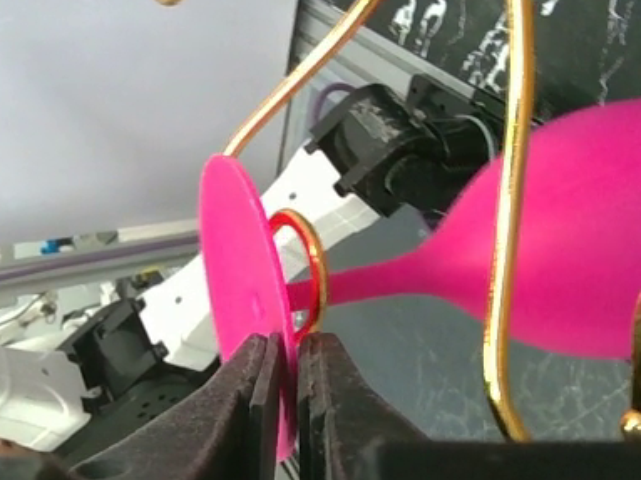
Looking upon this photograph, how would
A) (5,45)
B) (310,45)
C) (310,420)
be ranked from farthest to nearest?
(310,45) → (5,45) → (310,420)

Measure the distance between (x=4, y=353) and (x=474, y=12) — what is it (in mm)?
444

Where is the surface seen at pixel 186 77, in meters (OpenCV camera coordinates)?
(-0.145, -0.175, 0.721)

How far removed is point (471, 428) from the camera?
2.022 feet

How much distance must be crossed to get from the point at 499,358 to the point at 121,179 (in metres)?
0.694

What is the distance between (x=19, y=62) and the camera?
0.623 m

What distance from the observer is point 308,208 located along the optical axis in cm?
47.3

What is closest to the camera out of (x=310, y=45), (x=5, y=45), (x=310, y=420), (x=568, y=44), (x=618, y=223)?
(x=310, y=420)

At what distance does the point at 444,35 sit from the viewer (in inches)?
22.38

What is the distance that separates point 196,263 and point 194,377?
0.315 ft

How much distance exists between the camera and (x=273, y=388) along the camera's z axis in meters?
0.119

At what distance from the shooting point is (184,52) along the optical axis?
2.310 feet

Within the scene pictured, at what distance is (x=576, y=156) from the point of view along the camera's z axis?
186 millimetres

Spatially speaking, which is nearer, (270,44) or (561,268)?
(561,268)

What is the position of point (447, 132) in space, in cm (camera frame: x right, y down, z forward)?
(9.6, -8.0, 50.1)

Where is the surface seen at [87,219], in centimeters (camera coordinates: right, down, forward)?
(-26.5, -2.2, 75.3)

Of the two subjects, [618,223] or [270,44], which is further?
[270,44]

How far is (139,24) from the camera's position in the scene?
0.663 metres

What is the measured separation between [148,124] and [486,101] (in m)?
0.375

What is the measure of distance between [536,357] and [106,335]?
0.347m

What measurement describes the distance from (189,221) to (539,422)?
48.3cm

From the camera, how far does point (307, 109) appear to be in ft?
2.554

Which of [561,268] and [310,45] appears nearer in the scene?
[561,268]
